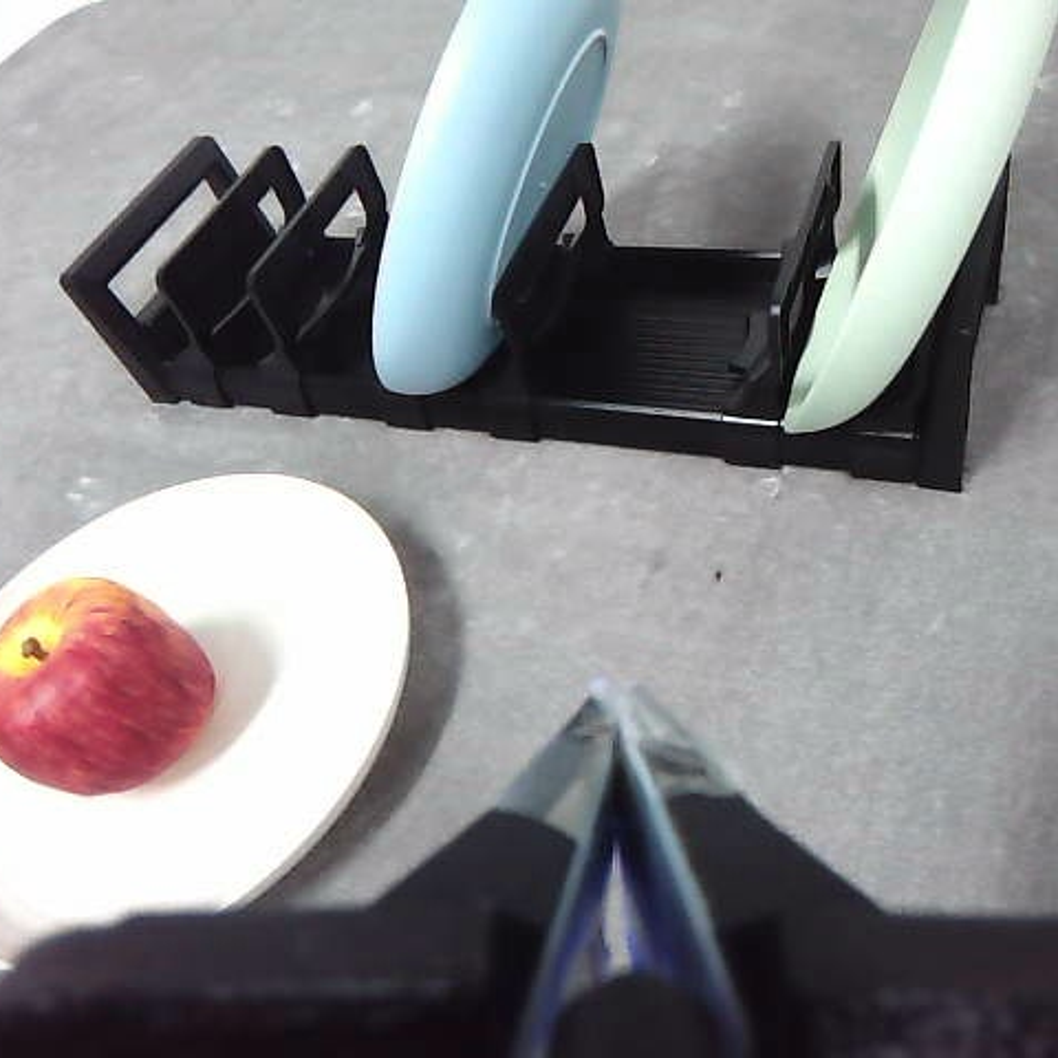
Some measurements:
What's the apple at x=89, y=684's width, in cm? roughly 7.4 centimeters
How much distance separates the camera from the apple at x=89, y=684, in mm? roughly 322 millimeters
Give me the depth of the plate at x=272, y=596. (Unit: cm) roughly 41.1 centimeters
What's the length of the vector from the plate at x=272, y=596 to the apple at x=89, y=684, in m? roughly 0.095 meters
